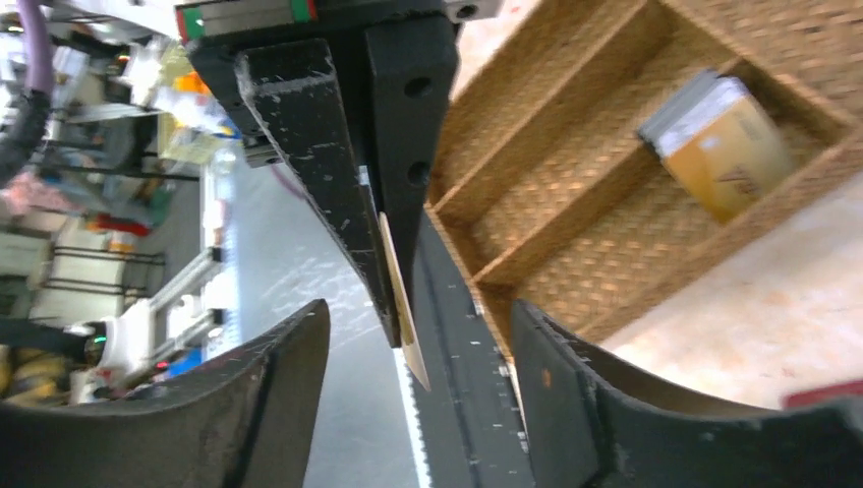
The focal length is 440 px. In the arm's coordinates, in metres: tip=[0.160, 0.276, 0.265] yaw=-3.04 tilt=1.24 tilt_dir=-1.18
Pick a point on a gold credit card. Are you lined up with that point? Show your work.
Gold credit card: at (408, 340)
Going straight down, the gripper lands at: (632, 341)
Gap right in the image ~ -0.023 m
Gap up in the image ~ -0.009 m
Image right, in the arm's axes = (cos(yaw), sin(yaw)) = (cos(-3.04), sin(-3.04)) = (-0.995, -0.101)
Image up, in the arm's axes = (-sin(yaw), cos(yaw)) = (0.101, -0.995)
Move = gap right * image right + gap up * image up = -0.023 * (-0.995, -0.101) + (-0.009) * (0.101, -0.995) = (0.022, 0.011) m
Target = tip + move = (0.160, 0.276) + (0.022, 0.011) = (0.182, 0.287) m
Length of the move = sqrt(0.022**2 + 0.011**2) = 0.025 m
Lined up (within 0.02 m)? 0.025 >= 0.02, so no
